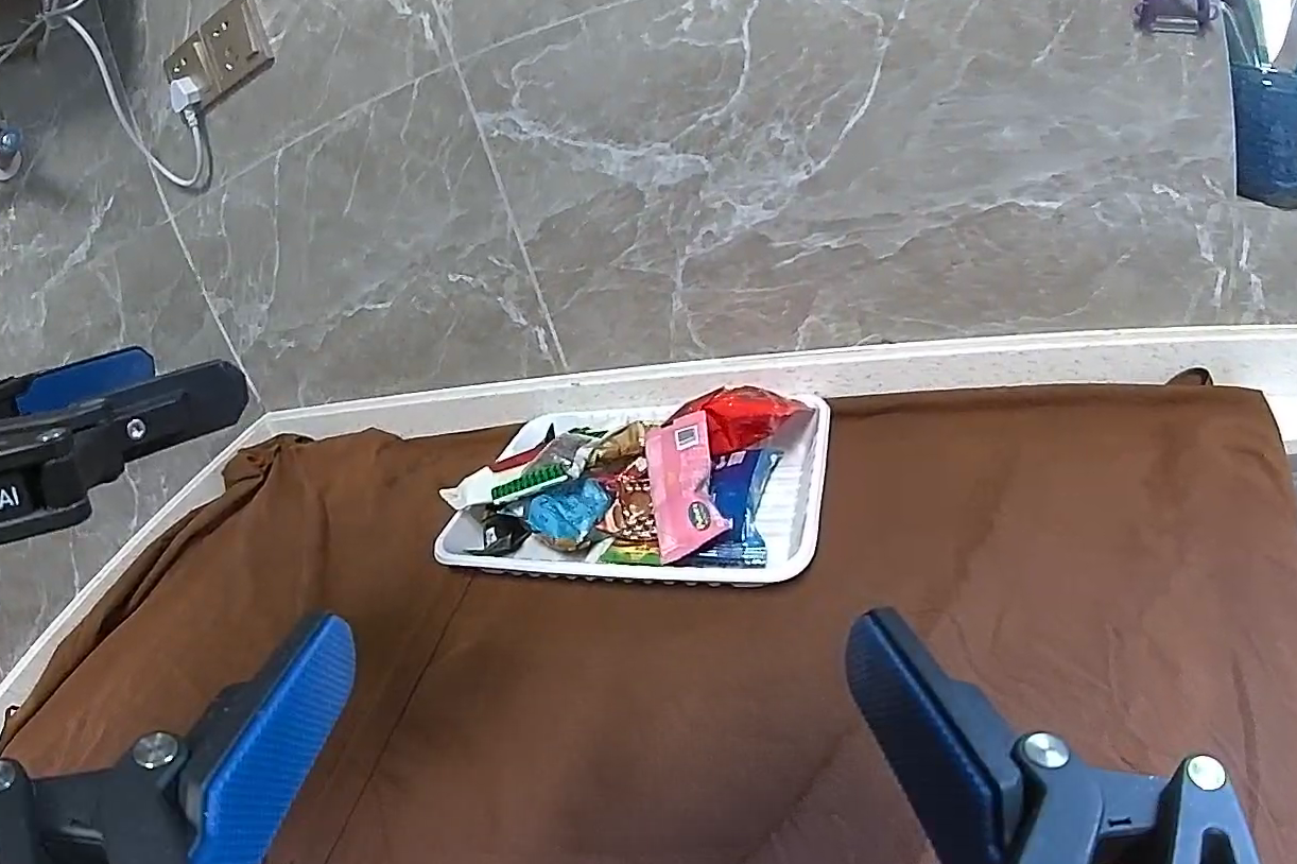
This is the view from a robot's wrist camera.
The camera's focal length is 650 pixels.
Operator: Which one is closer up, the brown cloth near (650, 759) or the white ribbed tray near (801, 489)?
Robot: The brown cloth
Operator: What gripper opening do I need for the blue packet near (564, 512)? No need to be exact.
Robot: Roughly 6 centimetres
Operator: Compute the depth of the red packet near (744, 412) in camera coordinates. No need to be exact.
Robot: Roughly 45 centimetres
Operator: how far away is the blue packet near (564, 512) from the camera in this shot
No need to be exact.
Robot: Roughly 44 centimetres
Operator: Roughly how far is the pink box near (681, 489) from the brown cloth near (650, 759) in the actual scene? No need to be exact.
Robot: Roughly 17 centimetres
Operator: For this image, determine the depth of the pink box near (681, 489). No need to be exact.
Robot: Roughly 41 centimetres
